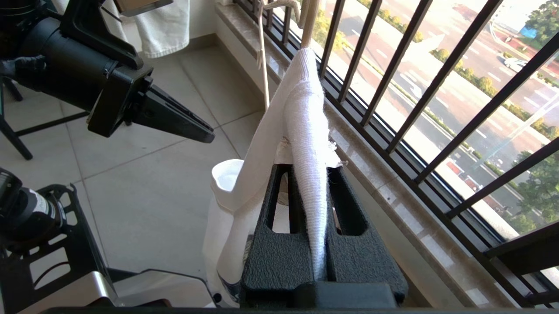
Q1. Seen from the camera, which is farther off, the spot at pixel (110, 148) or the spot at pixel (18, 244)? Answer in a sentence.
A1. Comparing the spot at pixel (18, 244) and the spot at pixel (110, 148), the more distant object is the spot at pixel (110, 148).

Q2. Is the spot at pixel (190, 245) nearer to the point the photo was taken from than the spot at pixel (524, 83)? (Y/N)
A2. N

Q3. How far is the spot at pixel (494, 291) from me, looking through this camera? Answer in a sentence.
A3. The estimated depth of the spot at pixel (494, 291) from the camera is 745 millimeters.

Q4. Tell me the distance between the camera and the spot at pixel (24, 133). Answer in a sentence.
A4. The spot at pixel (24, 133) is at a depth of 1205 millimeters.

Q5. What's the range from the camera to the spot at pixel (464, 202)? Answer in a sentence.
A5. The distance from the camera to the spot at pixel (464, 202) is 748 millimeters.

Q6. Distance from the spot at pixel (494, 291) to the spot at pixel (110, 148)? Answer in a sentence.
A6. The real-world distance between the spot at pixel (110, 148) and the spot at pixel (494, 291) is approximately 1447 millimeters.

